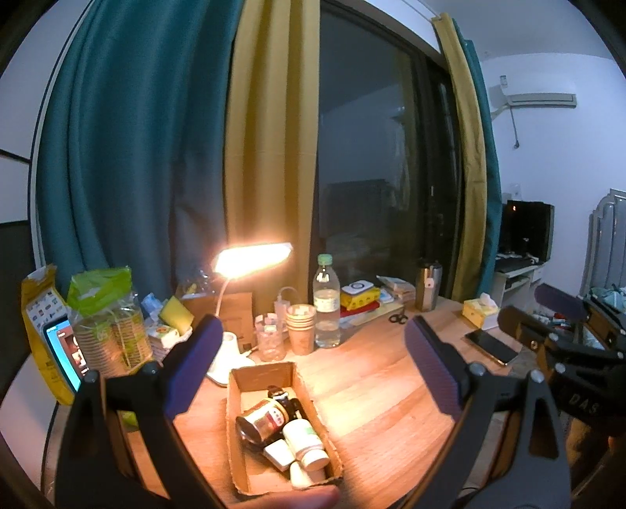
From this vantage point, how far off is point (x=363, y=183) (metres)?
0.966 metres

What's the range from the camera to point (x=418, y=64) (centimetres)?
103.6 centimetres

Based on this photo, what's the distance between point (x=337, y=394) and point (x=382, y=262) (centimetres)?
82.9 centimetres

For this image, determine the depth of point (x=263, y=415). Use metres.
0.282 metres

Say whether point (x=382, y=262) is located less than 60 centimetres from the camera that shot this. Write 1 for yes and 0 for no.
0

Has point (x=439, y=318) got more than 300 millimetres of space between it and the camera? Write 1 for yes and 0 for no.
1

